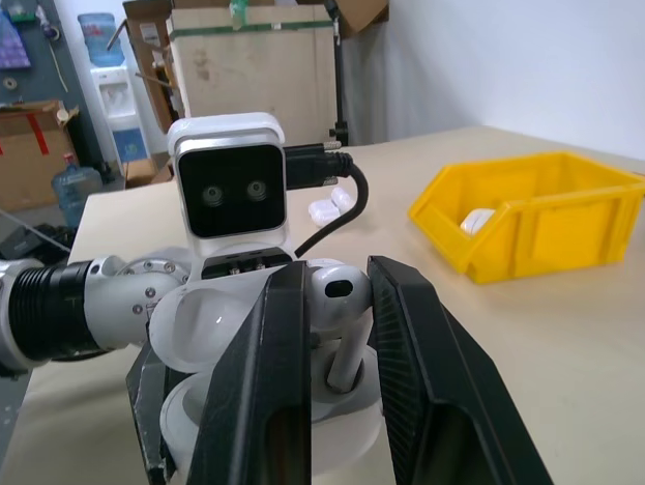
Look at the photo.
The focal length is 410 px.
The image puts the spot at (193, 136) at a depth of 147 millimetres.
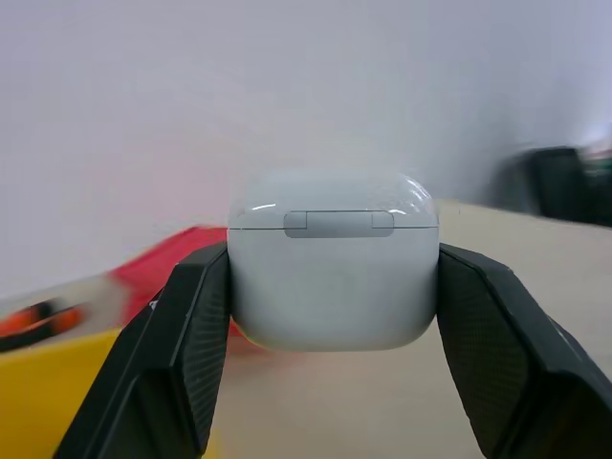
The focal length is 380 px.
The image puts the white case seen at (333, 263) at a depth of 88 millimetres.
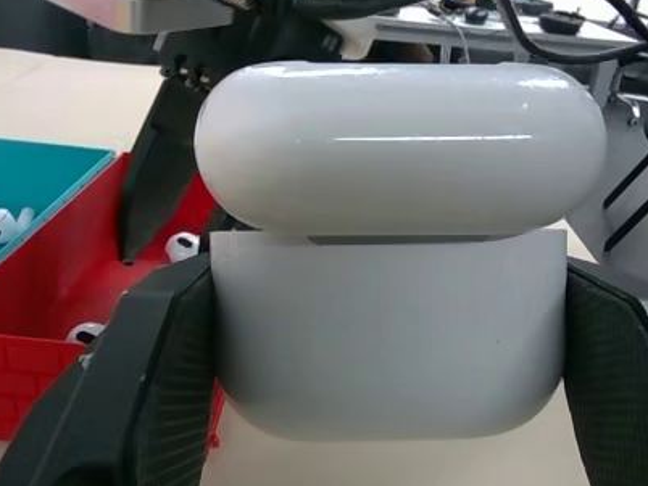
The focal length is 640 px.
The image puts the spot at (571, 279) at a depth of 92 millimetres.
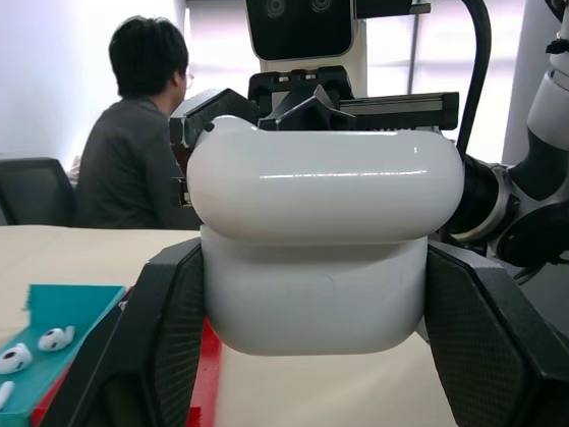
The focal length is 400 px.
The image puts the open case seen at (324, 252) at a depth of 82 millimetres.
